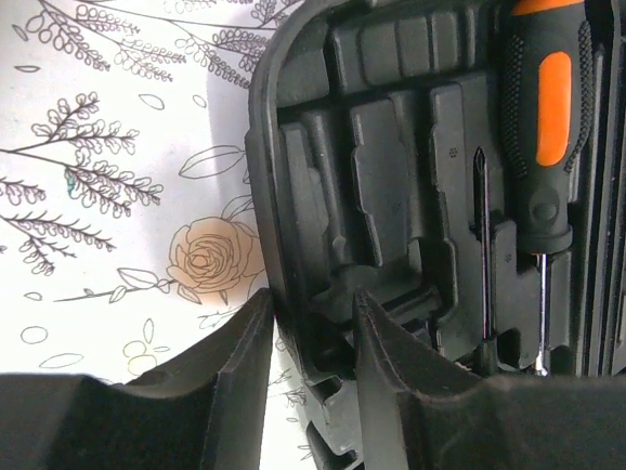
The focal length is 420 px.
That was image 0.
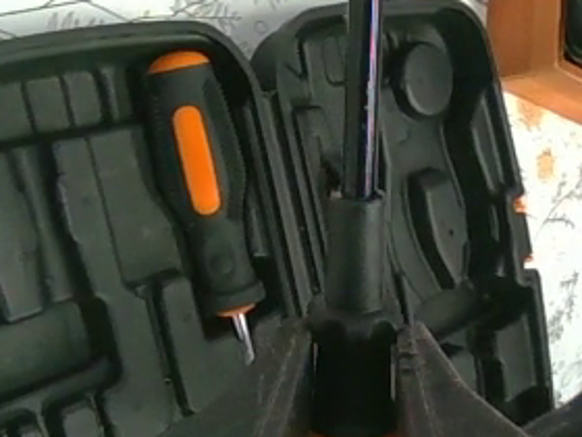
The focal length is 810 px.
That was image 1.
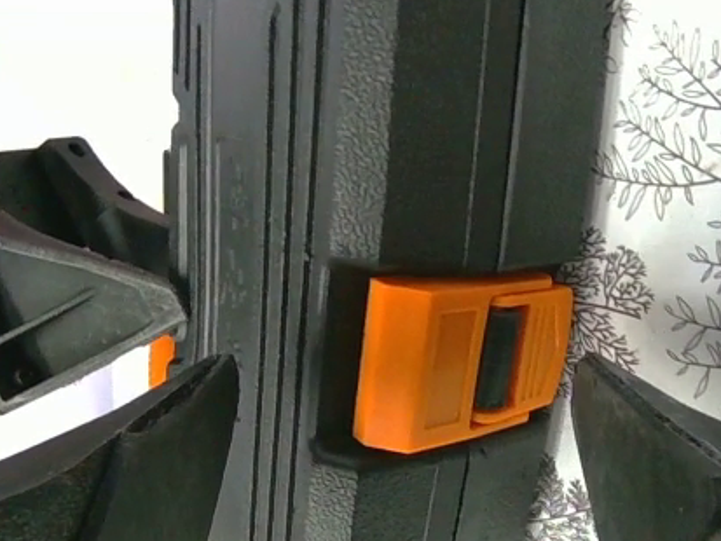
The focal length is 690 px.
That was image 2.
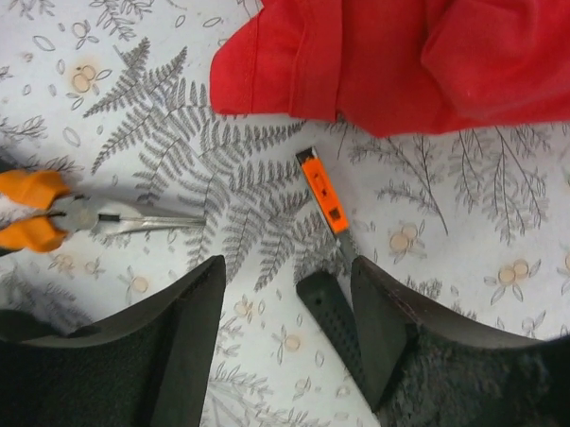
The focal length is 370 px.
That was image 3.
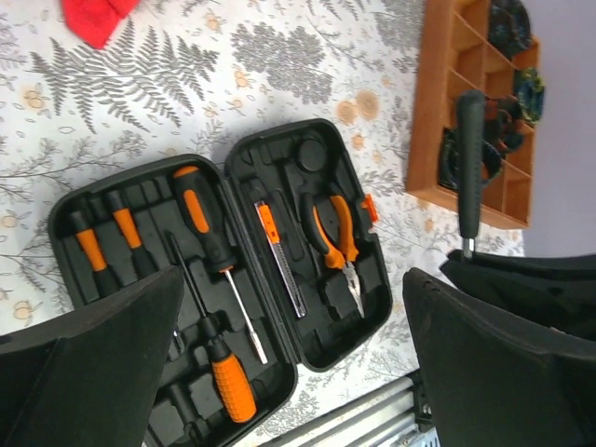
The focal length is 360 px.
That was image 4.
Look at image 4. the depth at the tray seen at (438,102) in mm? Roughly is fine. 484 millimetres.
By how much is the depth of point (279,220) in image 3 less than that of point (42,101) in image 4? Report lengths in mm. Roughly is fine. 89 millimetres.
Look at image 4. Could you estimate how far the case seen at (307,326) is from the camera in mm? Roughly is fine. 376 millimetres.
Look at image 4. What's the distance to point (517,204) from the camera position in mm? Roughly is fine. 607 millimetres.
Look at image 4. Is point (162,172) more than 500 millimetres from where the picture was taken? No.
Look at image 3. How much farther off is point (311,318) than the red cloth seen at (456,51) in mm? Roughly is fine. 71 millimetres.
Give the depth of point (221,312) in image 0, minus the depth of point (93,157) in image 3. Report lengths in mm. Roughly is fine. -42 millimetres.
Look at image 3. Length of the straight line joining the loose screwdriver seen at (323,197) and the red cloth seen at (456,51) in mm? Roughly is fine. 83 millimetres.
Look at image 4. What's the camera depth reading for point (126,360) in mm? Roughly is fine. 100 millimetres.
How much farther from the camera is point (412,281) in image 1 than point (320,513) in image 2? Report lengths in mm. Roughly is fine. 241 millimetres.
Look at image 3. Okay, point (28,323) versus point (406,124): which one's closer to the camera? Point (406,124).
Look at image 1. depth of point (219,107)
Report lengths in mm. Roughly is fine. 297 millimetres.
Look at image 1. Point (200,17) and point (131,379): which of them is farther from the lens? Point (200,17).
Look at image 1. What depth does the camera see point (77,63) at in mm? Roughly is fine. 284 millimetres.
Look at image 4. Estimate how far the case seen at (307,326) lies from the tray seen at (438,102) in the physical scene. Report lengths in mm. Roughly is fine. 341 millimetres.
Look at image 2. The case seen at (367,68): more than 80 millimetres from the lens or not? Yes.
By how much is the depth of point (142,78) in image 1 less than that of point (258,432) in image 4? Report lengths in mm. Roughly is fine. 73 millimetres.
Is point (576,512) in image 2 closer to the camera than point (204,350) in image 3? No.
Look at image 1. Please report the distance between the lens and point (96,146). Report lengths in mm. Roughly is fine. 284 millimetres.
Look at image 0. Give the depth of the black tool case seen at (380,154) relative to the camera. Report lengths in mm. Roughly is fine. 130 millimetres.
